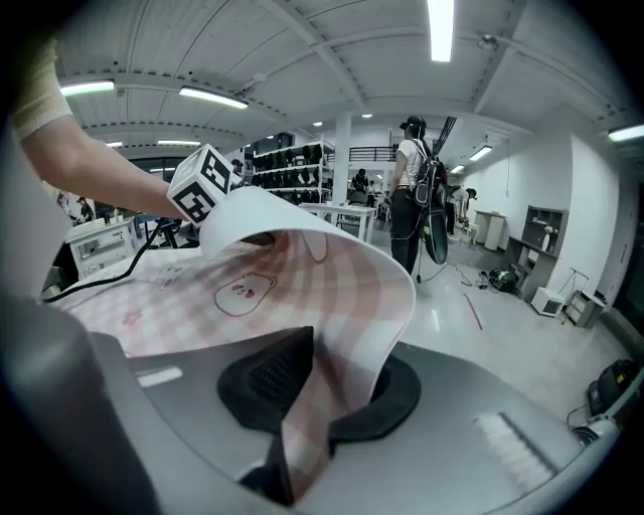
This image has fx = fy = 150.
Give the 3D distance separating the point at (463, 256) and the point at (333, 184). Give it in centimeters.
295 cm
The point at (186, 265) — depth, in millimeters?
265 mm
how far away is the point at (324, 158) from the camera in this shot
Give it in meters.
2.51 m
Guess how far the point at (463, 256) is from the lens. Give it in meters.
2.29 m
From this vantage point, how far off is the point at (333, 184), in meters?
2.98 m
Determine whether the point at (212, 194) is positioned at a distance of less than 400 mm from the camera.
Yes
